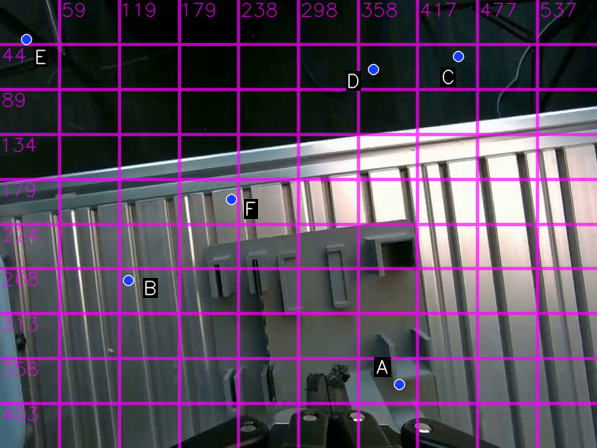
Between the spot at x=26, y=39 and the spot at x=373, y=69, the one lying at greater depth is the spot at x=373, y=69.
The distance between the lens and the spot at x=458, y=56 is 119.0 centimeters.
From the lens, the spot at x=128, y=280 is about 37.4 centimeters away.
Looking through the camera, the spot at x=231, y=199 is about 37.4 centimeters away.
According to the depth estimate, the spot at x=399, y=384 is 36.1 centimeters from the camera.
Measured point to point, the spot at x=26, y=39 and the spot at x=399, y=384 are 119.6 centimeters apart.
